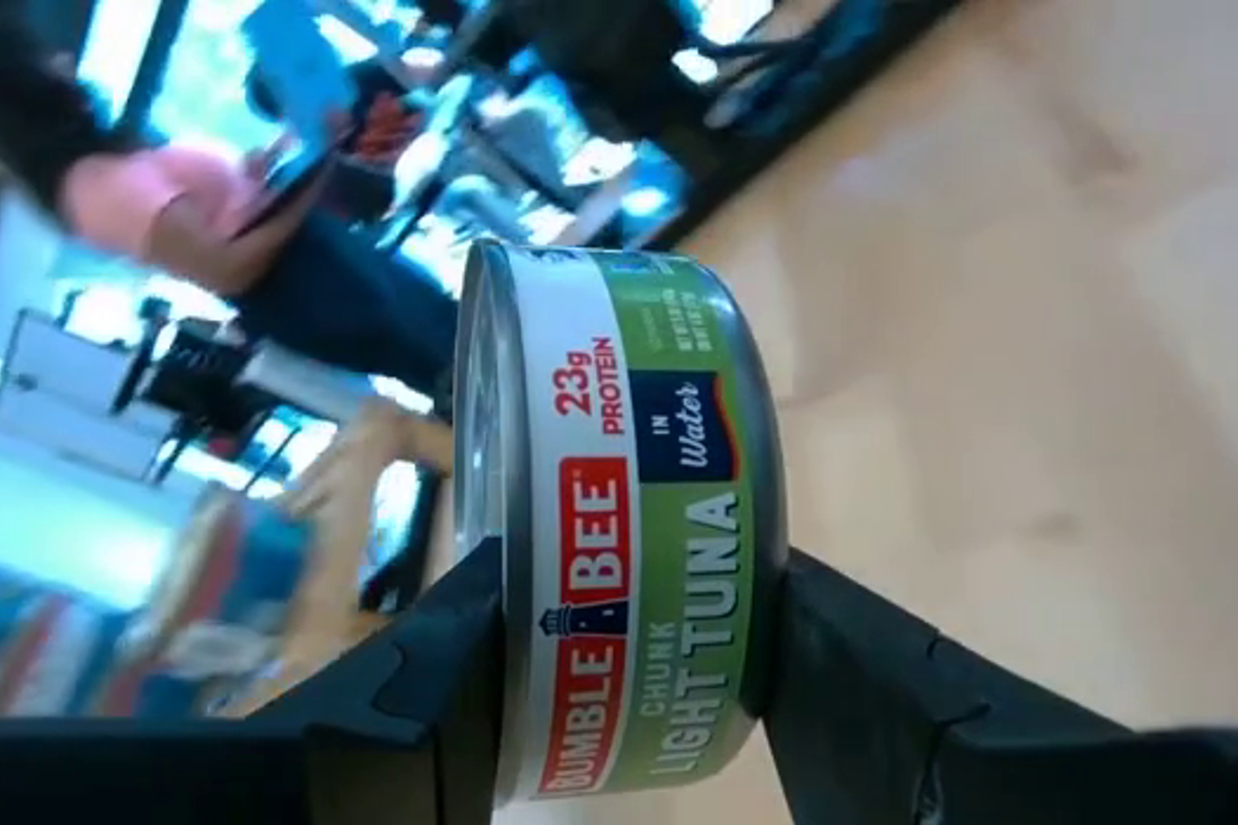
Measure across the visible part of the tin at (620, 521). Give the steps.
Actual size ≈ 6.9 cm
Endpoints: (596, 252), (644, 787)
Size in pixels = sqrt((644 - 596)^2 + (787 - 252)^2) = 537 px
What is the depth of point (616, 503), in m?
0.08
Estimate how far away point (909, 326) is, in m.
0.34
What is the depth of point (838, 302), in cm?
38.4
